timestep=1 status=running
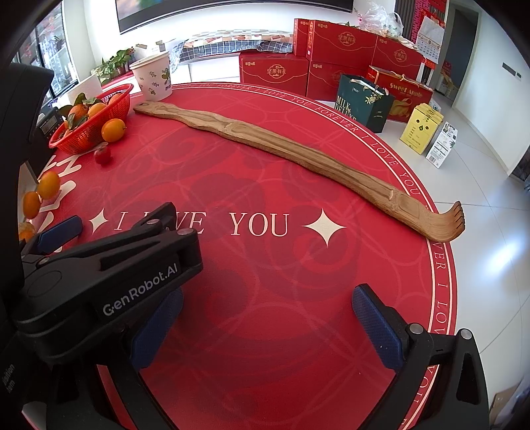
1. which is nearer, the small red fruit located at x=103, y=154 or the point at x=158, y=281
the point at x=158, y=281
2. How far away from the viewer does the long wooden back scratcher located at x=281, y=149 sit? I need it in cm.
16.7cm
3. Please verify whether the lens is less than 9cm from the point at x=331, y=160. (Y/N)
N
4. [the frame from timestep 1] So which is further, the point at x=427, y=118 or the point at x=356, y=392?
the point at x=427, y=118
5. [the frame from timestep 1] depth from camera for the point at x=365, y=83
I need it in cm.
81.7cm
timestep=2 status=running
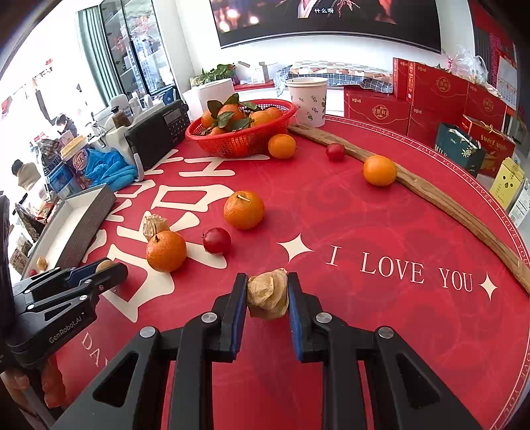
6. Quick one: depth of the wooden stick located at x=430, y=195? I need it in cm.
16.1cm
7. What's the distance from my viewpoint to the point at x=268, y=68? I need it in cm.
134.1cm
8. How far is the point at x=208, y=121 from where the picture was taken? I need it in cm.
28.5cm
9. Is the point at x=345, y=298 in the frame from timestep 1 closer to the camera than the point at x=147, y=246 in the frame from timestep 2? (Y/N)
Y
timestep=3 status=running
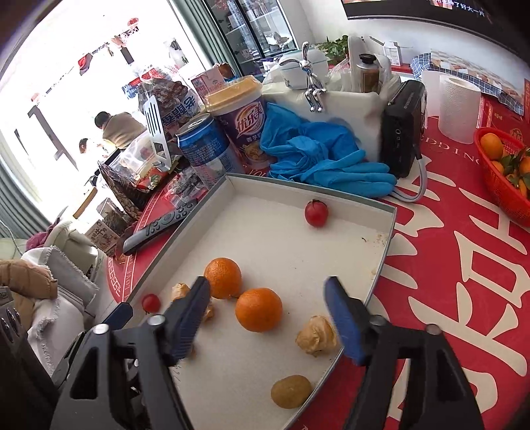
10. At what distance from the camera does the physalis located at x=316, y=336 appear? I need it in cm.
11.4cm
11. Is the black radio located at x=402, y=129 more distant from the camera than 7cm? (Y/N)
Y
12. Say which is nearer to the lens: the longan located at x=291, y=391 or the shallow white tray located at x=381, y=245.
the longan
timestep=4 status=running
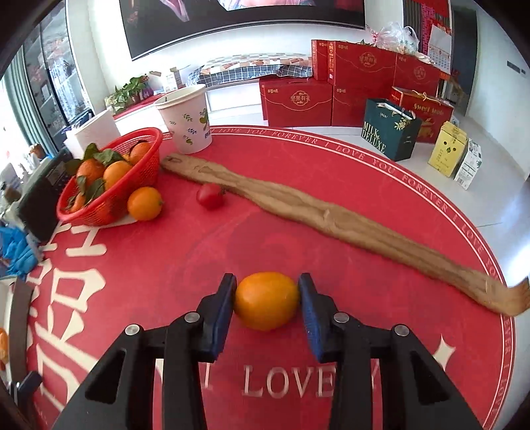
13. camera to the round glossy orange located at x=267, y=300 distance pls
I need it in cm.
9.7cm
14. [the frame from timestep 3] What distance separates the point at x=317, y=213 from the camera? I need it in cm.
18.4cm
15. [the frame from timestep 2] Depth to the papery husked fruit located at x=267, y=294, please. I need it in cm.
10.4cm
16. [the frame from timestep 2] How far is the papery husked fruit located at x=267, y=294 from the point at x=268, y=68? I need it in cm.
183.6cm
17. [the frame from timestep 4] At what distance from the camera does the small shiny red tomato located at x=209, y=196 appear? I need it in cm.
17.3cm
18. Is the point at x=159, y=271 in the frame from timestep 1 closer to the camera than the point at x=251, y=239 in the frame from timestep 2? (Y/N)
Y
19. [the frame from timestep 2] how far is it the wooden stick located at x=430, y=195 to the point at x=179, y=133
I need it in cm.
43.6cm
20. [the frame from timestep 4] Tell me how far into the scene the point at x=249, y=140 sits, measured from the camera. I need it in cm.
26.2cm
